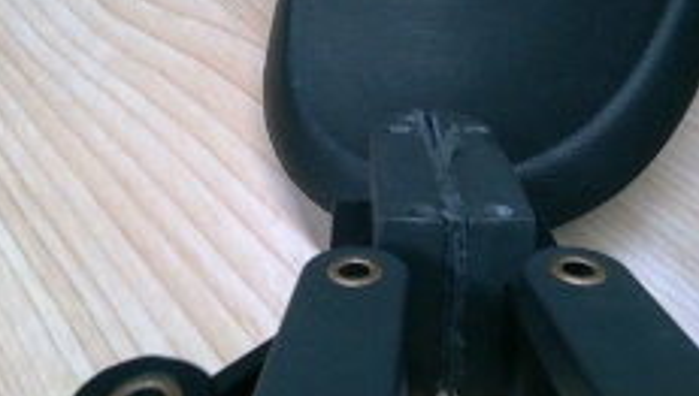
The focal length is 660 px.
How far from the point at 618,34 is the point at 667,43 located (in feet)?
0.039

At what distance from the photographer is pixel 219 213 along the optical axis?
148 millimetres

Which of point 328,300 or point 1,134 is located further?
point 1,134

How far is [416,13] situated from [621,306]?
0.265 ft

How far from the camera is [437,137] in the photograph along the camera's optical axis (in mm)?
95

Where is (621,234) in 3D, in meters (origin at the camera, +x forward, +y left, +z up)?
(0.125, -0.052, -0.007)

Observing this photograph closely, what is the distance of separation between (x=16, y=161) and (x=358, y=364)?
5.49 inches

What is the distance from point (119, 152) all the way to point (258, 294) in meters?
0.055

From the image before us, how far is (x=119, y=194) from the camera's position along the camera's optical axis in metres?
0.156

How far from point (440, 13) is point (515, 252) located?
6.6cm

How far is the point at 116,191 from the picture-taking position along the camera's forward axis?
0.514ft

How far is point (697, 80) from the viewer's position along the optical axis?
0.100 meters

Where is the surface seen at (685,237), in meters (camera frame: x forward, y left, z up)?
(0.122, -0.063, -0.007)

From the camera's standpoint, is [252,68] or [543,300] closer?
[543,300]

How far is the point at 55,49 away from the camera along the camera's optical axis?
18.4 centimetres

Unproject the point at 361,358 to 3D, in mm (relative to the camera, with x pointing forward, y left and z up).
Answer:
(61, -1, -14)

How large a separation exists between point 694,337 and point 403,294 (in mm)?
72

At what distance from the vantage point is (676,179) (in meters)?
0.128

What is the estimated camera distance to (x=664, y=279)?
120mm

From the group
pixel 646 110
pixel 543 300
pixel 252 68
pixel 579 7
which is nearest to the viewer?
pixel 543 300

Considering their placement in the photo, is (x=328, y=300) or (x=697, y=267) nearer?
(x=328, y=300)

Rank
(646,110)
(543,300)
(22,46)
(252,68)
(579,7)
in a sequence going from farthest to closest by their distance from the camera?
(22,46)
(252,68)
(579,7)
(646,110)
(543,300)

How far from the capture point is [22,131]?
17.3 cm
